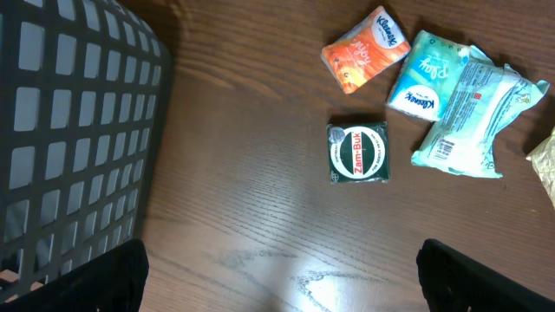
width across the square green ointment tin (inches) = 2.4
the orange Kleenex pack @ (373, 47) width estimate (inches) = 2.0
the white-green wipes pack @ (494, 94) camera distance (inches) = 10.0
the orange Kleenex pack @ (373, 47) observed depth (inches) = 10.6
